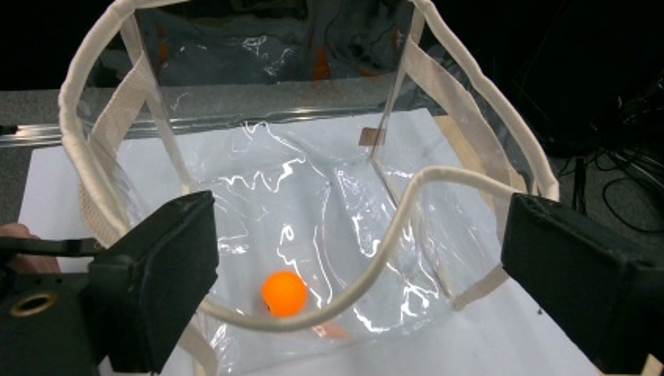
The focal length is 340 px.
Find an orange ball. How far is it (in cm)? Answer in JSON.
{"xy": [284, 289], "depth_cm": 29.2}
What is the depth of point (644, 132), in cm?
145.9
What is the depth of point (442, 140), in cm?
47.4
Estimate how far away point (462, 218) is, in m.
0.401
